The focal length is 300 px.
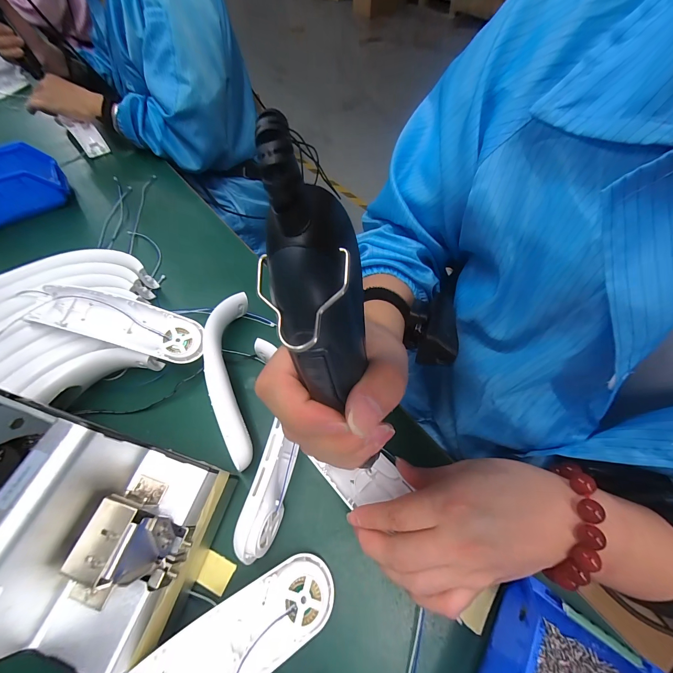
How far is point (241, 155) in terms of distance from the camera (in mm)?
699

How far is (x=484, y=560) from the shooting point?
19.5 centimetres

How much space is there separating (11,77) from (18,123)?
0.431 ft

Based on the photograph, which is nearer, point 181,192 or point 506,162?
point 506,162

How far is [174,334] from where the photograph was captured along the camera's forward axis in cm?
32.7

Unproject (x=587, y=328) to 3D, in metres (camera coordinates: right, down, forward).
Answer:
(0.148, -0.004, 0.176)

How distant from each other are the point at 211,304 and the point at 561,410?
403 mm

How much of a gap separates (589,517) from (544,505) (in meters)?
0.024

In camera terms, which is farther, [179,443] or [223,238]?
[223,238]

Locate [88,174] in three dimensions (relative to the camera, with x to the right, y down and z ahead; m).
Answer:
(-0.498, -0.325, 0.600)

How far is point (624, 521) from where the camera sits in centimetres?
19.2

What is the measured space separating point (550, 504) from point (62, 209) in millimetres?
804

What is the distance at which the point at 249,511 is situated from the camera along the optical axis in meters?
0.246

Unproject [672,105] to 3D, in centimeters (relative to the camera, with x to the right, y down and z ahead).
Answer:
(13.9, -9.5, 12.4)

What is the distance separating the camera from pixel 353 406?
0.435ft

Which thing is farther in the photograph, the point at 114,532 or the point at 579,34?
the point at 114,532

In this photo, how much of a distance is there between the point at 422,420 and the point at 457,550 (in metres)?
0.224

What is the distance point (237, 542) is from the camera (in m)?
0.240

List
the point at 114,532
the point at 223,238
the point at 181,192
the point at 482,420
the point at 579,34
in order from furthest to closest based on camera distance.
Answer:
the point at 181,192
the point at 223,238
the point at 482,420
the point at 114,532
the point at 579,34

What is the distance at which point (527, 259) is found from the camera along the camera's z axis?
0.204m

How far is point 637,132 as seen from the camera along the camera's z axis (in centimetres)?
13.3

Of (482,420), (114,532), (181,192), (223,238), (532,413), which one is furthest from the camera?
(181,192)

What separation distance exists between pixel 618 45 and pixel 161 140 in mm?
662
